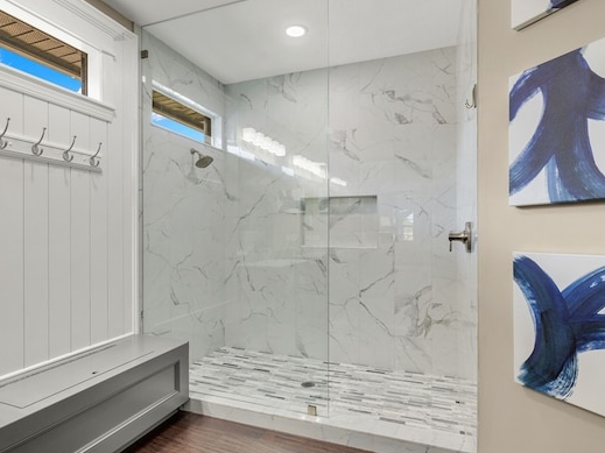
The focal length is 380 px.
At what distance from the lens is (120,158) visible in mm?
2415

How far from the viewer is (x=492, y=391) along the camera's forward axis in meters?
1.35

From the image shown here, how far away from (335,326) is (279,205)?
105 cm

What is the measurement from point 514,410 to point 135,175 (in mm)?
2398

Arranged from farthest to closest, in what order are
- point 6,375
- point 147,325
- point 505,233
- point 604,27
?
point 147,325, point 6,375, point 505,233, point 604,27

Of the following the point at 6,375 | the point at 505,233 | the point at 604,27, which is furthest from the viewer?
the point at 6,375

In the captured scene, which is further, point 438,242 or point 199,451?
point 438,242

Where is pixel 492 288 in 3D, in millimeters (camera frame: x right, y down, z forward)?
(661, 216, 1355)

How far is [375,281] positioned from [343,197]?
0.70 meters

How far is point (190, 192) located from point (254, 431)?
5.57ft

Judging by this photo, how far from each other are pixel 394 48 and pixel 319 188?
113cm

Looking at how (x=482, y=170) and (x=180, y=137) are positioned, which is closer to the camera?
(x=482, y=170)

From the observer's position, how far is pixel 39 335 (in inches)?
73.9

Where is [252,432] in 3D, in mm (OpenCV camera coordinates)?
(-268, 1098, 2022)

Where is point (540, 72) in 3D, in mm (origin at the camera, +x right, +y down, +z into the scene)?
(706, -457, 1166)

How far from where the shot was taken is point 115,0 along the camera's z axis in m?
2.29

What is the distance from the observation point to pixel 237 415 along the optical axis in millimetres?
2129

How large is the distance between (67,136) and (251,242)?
139 centimetres

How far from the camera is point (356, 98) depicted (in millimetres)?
2995

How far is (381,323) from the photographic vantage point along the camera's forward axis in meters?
2.94

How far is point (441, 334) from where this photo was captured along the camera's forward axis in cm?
282

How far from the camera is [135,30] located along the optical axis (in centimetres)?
258

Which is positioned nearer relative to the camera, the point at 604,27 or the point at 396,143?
the point at 604,27
